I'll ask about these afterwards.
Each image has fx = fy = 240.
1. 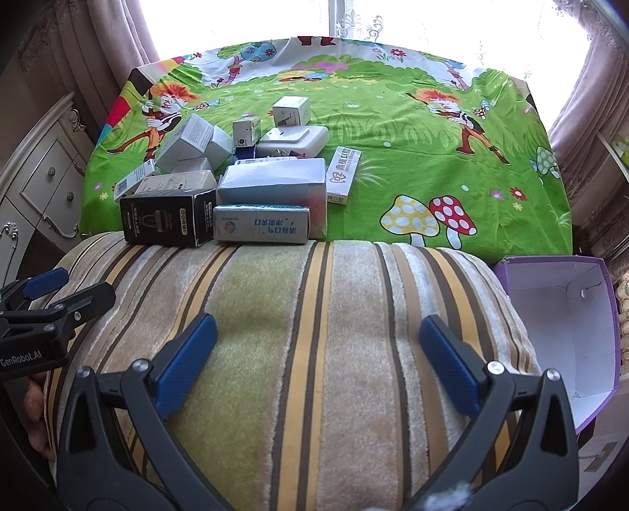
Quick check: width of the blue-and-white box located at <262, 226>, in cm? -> 2.7 cm.
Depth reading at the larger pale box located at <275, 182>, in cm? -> 18.1 cm.
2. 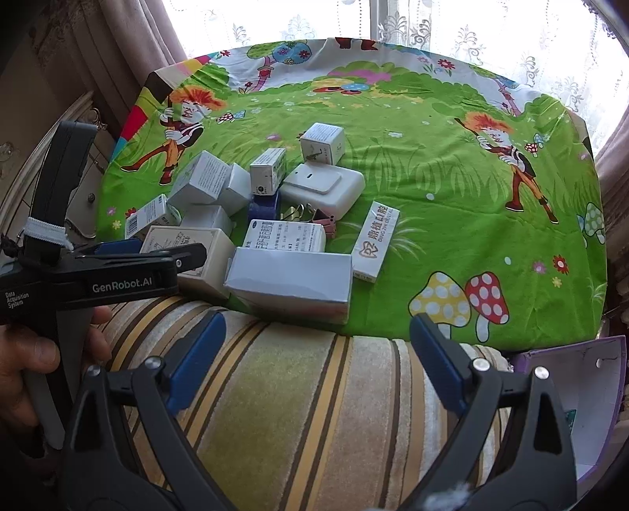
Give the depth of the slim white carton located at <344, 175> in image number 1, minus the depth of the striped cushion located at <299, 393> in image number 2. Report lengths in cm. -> 13.0 cm.
